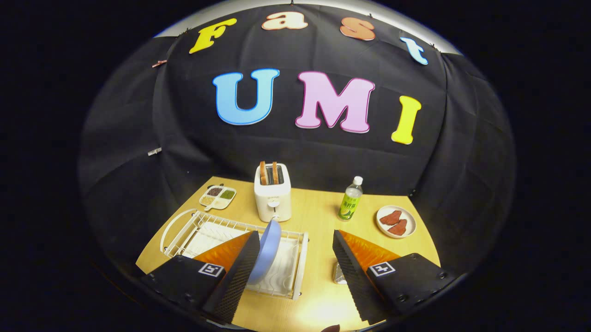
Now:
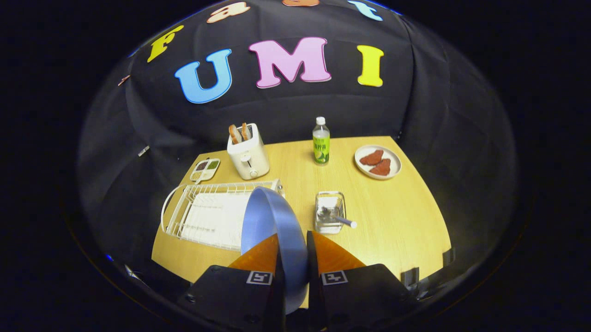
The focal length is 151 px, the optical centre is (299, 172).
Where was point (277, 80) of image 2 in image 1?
[317, 122]
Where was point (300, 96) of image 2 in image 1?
[334, 145]
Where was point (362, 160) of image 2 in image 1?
[382, 219]
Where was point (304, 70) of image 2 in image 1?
[346, 116]
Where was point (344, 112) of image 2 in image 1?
[371, 168]
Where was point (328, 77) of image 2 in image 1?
[366, 129]
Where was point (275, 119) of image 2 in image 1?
[304, 163]
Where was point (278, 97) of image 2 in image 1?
[312, 141]
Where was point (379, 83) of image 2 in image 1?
[409, 140]
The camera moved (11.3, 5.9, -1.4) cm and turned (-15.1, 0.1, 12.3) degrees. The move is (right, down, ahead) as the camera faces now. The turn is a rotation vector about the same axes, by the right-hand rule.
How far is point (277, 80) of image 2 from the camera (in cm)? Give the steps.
In image 1: (317, 122)
Lens distortion: too large to triangulate
Depth by eye ≈ 57.8 cm
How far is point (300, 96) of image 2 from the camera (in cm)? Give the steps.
In image 1: (334, 145)
Lens distortion: too large to triangulate
Depth by eye ≈ 65.7 cm
